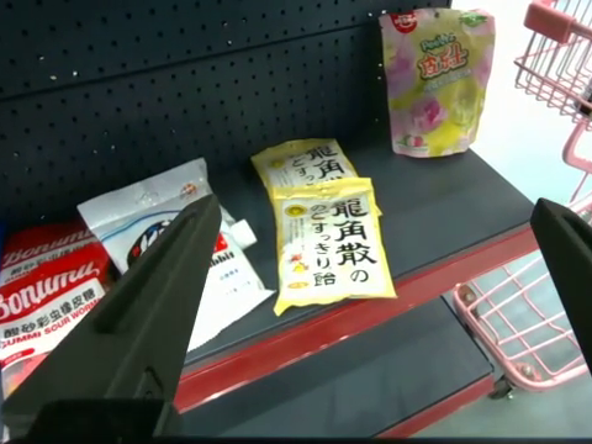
<question>I'm wondering whether the yellow candy packet at 333,270 is less wide than 0.07 m. (Y/N)</question>
<answer>N</answer>
<question>Camera-to-yellow candy packet at 333,270 range?</question>
<answer>0.448 m</answer>
